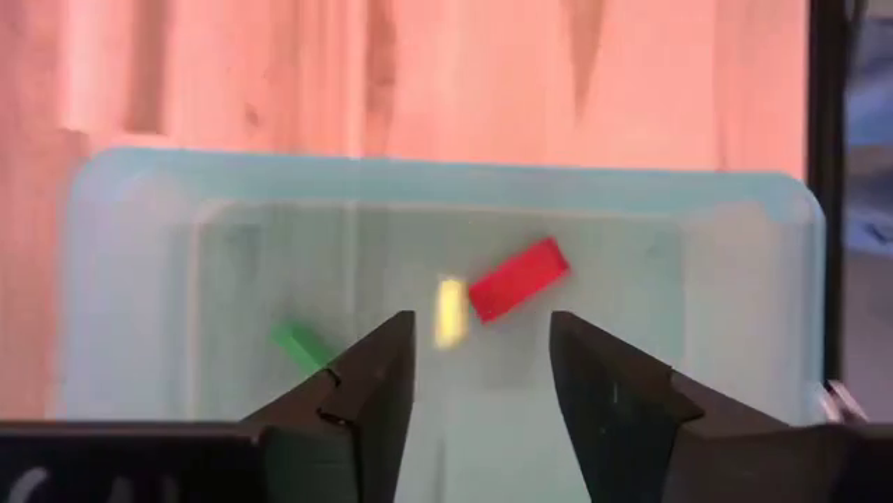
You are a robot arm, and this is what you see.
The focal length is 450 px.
(1) Which side of the red eraser seen at 537,266 is the green eraser seen at 296,337 on in the image, left or right?
Solution: Left.
(2) is the red eraser seen at 537,266 less than 1.5 inches across
Solution: Yes.
